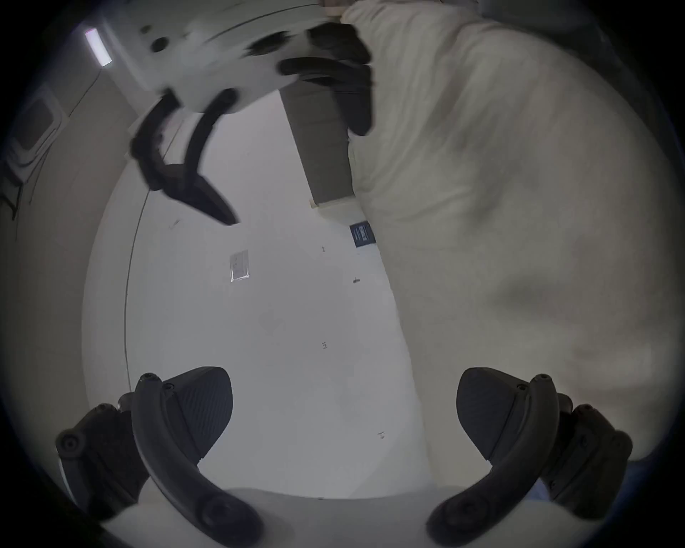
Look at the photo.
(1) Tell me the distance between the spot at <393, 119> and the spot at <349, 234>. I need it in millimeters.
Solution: 928 millimeters
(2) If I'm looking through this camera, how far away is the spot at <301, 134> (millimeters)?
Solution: 782 millimeters
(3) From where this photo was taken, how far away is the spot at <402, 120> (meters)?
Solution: 0.422 meters
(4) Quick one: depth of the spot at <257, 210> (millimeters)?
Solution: 1492 millimeters
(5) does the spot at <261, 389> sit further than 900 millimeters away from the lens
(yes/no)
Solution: yes
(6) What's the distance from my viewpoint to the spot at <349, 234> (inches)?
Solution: 53.7 inches
